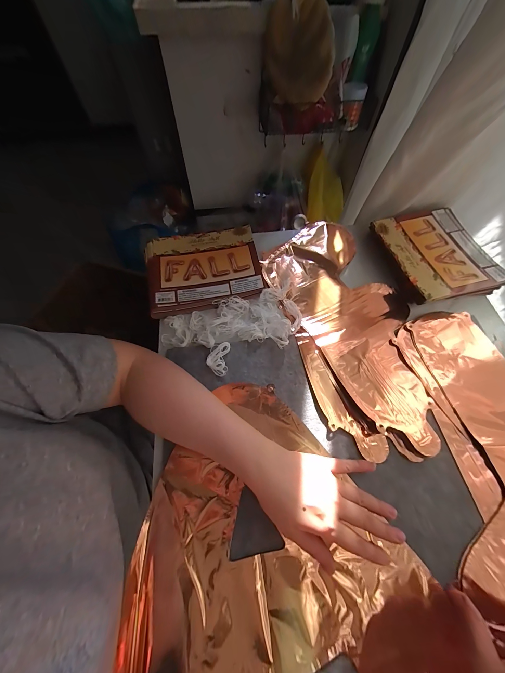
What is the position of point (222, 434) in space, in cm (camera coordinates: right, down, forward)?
(-3.4, 11.0, 27.5)

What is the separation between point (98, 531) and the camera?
10.22 inches

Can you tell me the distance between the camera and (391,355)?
1.280 ft

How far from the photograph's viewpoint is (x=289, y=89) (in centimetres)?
65.1

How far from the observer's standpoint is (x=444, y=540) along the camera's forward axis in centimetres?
28.6

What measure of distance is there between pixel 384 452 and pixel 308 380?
0.135 meters

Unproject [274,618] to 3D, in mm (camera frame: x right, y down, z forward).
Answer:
(23, 299, 259)

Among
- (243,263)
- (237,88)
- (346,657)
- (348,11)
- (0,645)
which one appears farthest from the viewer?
(237,88)

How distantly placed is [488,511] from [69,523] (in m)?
0.469

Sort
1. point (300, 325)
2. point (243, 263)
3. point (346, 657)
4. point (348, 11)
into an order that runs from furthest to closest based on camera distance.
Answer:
point (348, 11), point (243, 263), point (300, 325), point (346, 657)

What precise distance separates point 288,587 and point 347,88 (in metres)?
1.052

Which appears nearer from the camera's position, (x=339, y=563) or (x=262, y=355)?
(x=339, y=563)

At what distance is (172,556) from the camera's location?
0.931 ft

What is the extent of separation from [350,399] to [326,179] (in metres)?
0.832

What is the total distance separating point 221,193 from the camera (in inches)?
46.89

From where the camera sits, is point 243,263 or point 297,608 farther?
point 243,263

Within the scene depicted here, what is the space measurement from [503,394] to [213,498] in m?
0.505

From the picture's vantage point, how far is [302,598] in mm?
265

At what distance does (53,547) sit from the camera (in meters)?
0.215

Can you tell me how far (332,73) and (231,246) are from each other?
0.592 m

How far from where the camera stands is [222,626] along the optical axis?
0.252 metres

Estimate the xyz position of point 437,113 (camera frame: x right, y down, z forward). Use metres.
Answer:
(0.256, -0.310, 0.341)

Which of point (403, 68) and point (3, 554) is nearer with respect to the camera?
point (3, 554)
